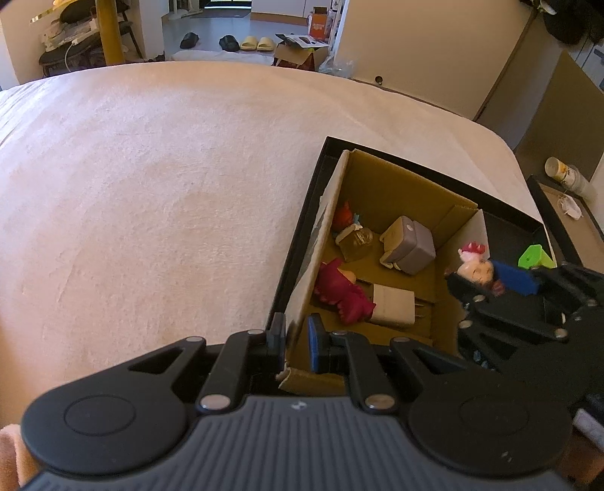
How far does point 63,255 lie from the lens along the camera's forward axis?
0.762 ft

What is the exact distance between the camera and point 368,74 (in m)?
1.185

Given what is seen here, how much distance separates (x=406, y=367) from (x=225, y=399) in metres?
0.053

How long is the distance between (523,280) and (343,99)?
1.398ft

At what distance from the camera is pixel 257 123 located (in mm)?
377

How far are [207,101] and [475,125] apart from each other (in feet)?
1.805

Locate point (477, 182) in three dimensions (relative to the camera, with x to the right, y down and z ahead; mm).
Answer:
(297, -118, 387)

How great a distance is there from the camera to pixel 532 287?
132 mm

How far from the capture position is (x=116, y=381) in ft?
0.190

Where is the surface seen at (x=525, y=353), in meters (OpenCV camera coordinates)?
(0.098, 0.043, 0.086)

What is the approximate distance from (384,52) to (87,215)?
4.556ft

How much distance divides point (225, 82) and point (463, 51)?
1.264m

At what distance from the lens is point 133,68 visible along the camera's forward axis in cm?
45.1

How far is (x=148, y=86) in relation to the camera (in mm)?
411

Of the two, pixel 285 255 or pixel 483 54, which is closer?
pixel 285 255

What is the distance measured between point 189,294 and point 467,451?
9.29 inches

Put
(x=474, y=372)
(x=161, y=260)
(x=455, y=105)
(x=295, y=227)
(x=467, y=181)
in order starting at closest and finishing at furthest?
(x=474, y=372), (x=161, y=260), (x=295, y=227), (x=467, y=181), (x=455, y=105)

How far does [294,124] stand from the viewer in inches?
15.24

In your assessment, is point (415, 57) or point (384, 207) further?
point (415, 57)

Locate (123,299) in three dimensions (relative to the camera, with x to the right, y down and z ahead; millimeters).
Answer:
(-161, 42, 222)

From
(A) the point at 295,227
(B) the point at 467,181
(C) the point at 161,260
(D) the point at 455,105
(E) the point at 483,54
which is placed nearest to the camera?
(C) the point at 161,260

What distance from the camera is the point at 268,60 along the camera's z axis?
48.94 inches
